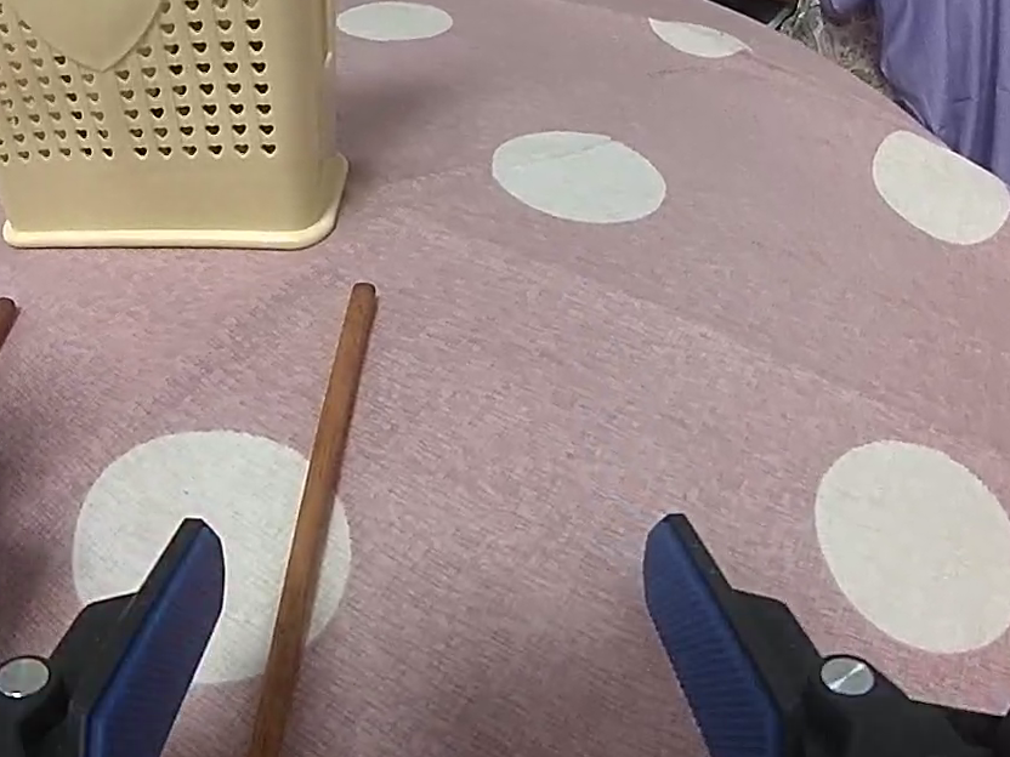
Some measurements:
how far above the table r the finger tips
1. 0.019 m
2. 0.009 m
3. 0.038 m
3
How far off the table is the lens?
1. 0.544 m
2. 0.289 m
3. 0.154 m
3
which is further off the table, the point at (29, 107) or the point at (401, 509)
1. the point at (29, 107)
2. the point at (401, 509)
1
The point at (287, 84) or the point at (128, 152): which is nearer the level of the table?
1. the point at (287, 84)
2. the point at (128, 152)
2
